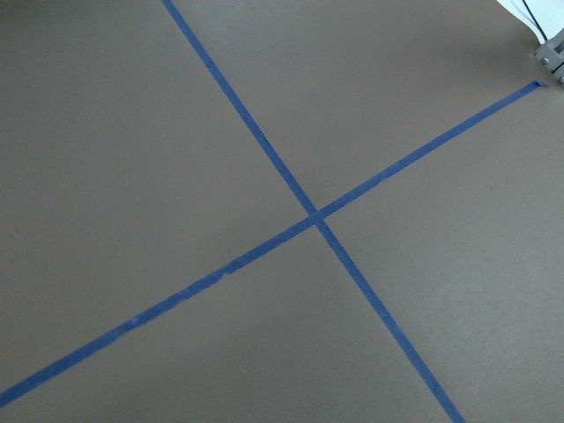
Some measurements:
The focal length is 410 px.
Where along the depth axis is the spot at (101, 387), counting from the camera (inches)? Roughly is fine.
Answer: ~12 inches
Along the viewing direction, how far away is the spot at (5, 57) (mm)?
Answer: ~403 millimeters
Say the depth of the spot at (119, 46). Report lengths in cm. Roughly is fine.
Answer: ~43 centimeters
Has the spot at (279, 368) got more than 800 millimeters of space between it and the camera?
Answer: no
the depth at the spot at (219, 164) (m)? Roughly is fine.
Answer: ~0.40 meters
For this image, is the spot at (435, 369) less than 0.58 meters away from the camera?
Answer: yes
